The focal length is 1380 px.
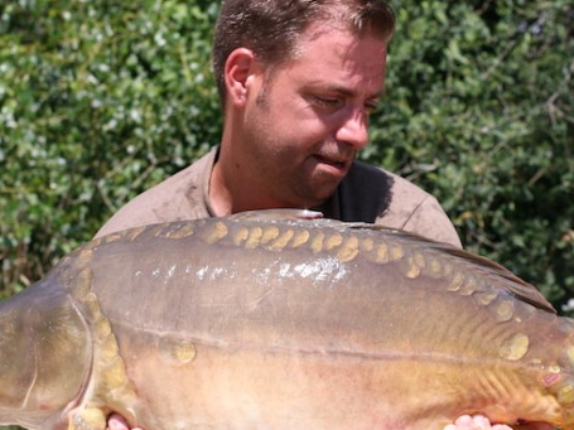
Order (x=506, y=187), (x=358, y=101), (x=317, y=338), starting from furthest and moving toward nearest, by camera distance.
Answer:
(x=506, y=187)
(x=358, y=101)
(x=317, y=338)

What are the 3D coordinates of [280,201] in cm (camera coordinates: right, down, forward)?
(-1, -3, 265)

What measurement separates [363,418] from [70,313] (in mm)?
496

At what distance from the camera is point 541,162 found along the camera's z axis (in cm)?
545

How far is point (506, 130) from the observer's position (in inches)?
214

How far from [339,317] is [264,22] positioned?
0.74 metres

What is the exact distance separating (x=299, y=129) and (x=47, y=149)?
9.43 feet

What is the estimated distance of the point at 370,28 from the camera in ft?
8.40

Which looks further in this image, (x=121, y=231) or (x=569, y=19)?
(x=569, y=19)

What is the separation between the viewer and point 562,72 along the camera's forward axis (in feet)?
18.1

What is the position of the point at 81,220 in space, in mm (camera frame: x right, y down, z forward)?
(-785, 20, 5286)

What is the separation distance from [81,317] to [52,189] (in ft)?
10.0

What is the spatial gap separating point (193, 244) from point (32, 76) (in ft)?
10.8

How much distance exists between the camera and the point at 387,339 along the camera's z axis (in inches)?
83.6

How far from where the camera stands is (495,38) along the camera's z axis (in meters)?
5.59

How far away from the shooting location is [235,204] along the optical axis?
2.74 m

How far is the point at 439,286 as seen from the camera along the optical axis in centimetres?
217

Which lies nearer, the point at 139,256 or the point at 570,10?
the point at 139,256

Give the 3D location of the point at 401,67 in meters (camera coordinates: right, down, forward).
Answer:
(0.46, -0.59, 5.52)

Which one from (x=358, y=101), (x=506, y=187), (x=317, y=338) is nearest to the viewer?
(x=317, y=338)

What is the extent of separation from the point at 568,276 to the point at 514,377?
3658 mm

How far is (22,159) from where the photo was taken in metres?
5.27

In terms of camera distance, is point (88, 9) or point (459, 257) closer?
point (459, 257)
